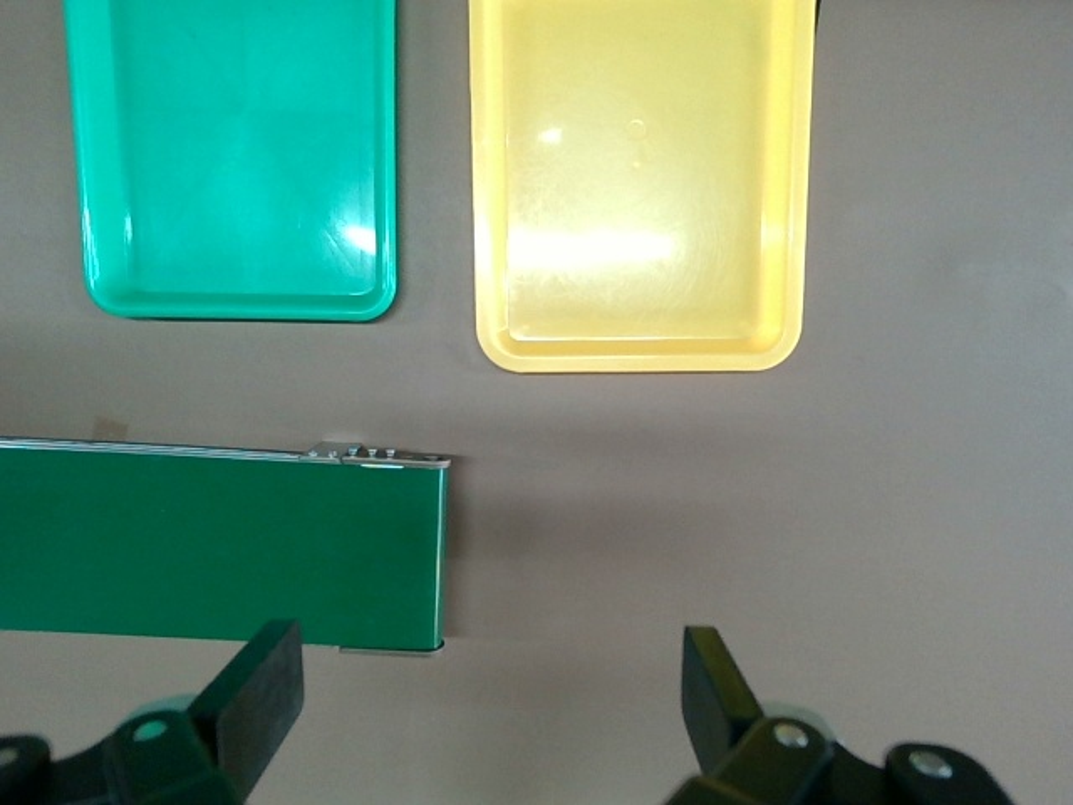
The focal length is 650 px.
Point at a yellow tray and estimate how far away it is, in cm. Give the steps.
Position in the image: (637, 185)
Edge pixels: (473, 186), (807, 186)
Size in the image = 807 - 473 = 334 px
Physical size ~ 26.7 cm
Depth = focal length * physical size / size in the image = 650 * 26.7 / 334 = 52.0 cm
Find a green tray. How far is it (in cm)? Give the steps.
Position in the image: (235, 160)
Edge pixels: (76, 160), (394, 160)
Size in the image = 394 - 76 = 318 px
Physical size ~ 25.5 cm
Depth = focal length * physical size / size in the image = 650 * 25.5 / 318 = 52.1 cm
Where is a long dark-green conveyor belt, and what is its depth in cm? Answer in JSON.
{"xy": [202, 537], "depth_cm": 50.3}
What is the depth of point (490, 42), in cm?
50.7
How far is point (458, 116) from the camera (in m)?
0.526
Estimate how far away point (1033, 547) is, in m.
0.577
